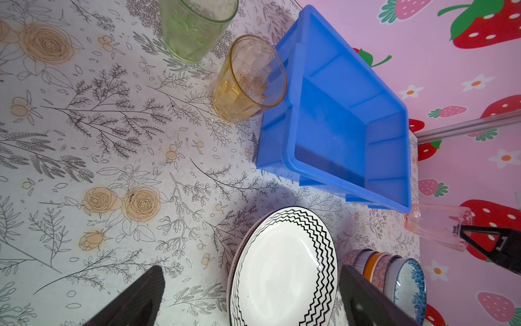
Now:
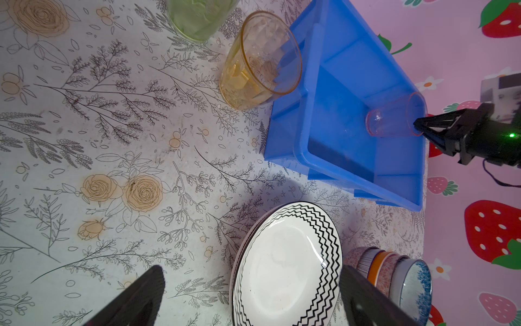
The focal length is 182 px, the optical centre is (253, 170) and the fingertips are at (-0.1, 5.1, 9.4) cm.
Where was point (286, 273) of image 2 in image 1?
[283, 278]
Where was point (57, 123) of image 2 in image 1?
[61, 141]
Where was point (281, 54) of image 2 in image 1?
[268, 70]
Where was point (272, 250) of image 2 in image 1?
[267, 255]
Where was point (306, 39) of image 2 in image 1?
[289, 57]
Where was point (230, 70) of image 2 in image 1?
[222, 86]
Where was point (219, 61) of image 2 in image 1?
[212, 79]
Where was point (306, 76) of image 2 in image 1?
[290, 90]
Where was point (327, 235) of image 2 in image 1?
[321, 239]
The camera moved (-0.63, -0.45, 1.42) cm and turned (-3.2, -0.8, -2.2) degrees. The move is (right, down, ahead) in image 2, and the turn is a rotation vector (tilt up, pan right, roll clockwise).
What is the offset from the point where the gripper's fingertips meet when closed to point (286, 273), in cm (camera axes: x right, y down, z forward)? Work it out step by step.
Same point in image 1: (283, 278)
Lens distortion: small
With the camera's turn undone = (283, 278) rotated by (3.2, 0.8, 2.2) degrees = (281, 266)
Disparity in y = 266 - 273 = -7 px, too small to triangulate
Estimated depth: about 29.3 cm
Right of the camera: about 5.4 cm
Down from the camera: about 15.5 cm
Offset = (right, down, depth) - fingertips = (5.4, 15.5, 29.3) - (-0.1, 5.1, 9.4) = (5.5, 10.4, 19.9) cm
Is that point where the fingertips would close? no
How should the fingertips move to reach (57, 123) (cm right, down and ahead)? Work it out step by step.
Same point in image 1: (61, 141)
Lens distortion: small
With the camera's turn undone = (61, 141) rotated by (3.2, 0.8, 2.2) degrees = (66, 124)
Disparity in x = 66 - 57 = 9 px, too small to triangulate
Estimated depth: about 17.6 cm
Right of the camera: about -18.9 cm
Down from the camera: about -4.3 cm
Offset = (right, down, depth) - fingertips = (-18.9, -4.3, 17.6) - (-0.1, 5.1, 9.4) = (-18.8, -9.4, 8.2) cm
Is that point where the fingertips would close? no
